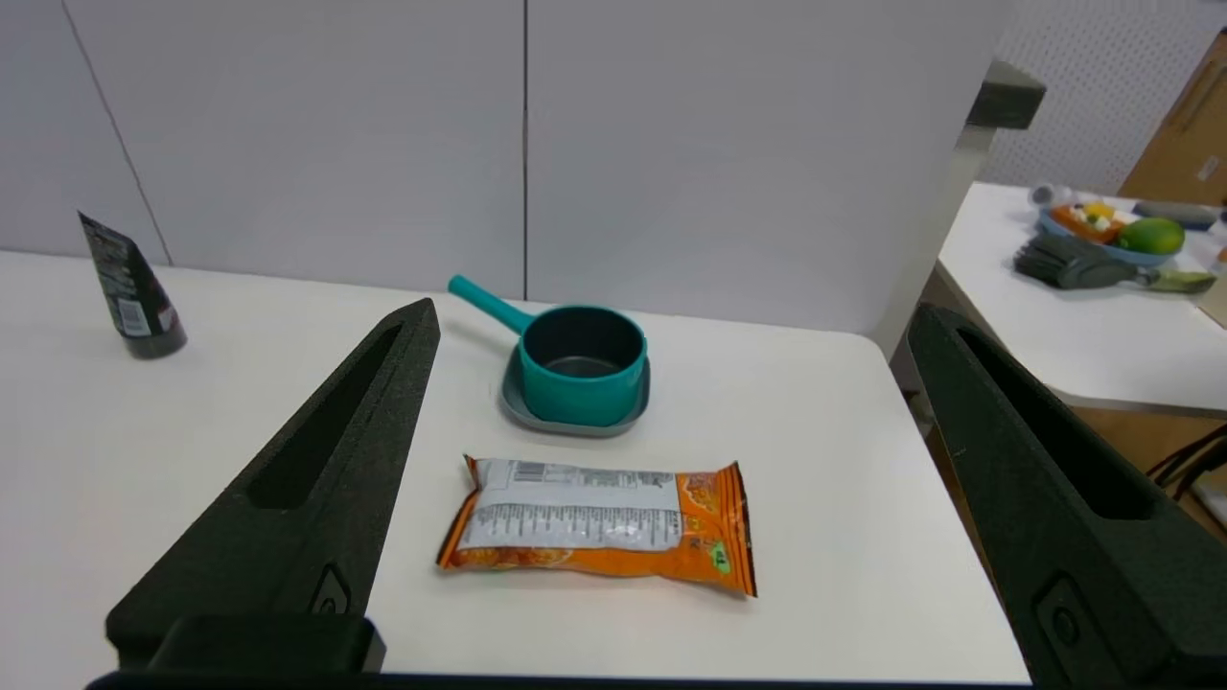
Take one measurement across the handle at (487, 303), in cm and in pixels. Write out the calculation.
Physical size ~ 8.4 cm
Opposite edges: (449, 281), (526, 326)
Size in the image = sqrt((526 - 449)**2 + (326 - 281)**2) = 89 px
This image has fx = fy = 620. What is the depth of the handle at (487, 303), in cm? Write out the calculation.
Depth = focal length * physical size / size in the image = 620 * 8.4 / 89 = 58.5 cm
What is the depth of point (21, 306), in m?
0.62
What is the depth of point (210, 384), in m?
0.56
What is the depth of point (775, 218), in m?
0.62
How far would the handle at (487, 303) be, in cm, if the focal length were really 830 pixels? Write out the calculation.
Depth = focal length * physical size / size in the image = 830 * 8.4 / 89 = 78.3 cm
